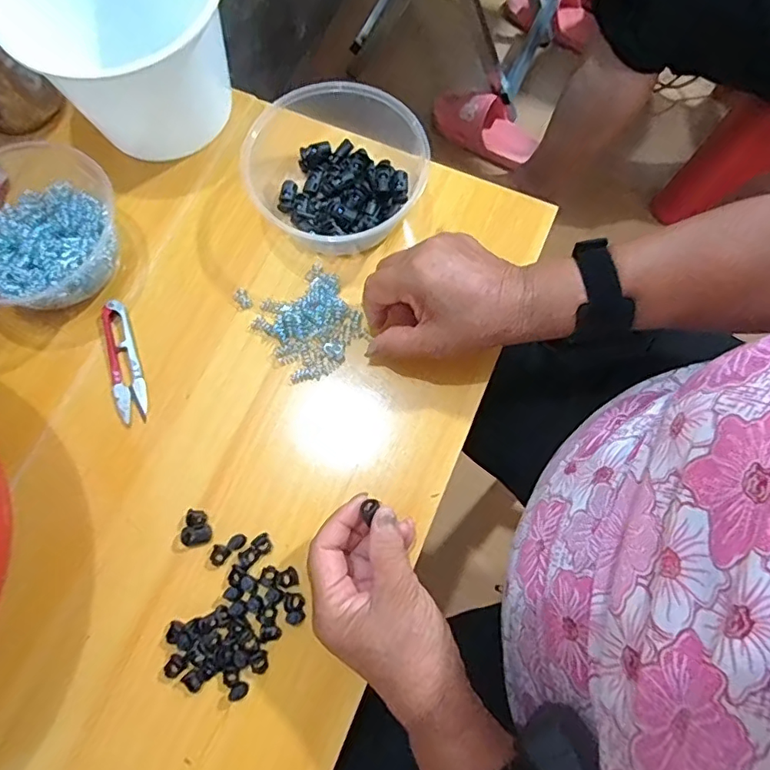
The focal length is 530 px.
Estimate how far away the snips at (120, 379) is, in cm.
42.3
